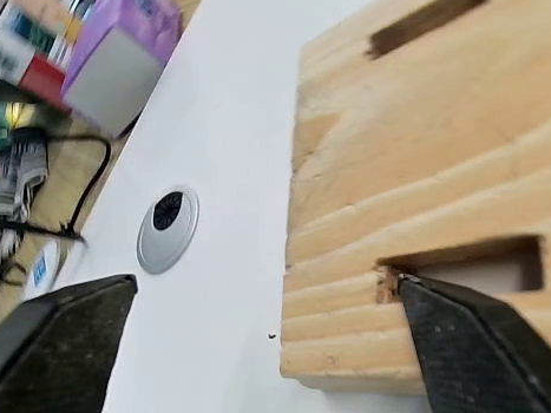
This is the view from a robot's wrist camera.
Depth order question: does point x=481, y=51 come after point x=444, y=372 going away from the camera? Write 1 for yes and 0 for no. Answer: 1
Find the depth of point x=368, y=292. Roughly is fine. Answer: 103 mm
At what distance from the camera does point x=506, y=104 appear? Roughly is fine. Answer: 106 mm
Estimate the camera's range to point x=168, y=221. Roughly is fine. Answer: 235 mm
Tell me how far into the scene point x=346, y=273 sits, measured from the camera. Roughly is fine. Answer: 110 mm
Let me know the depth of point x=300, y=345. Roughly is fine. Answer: 109 mm
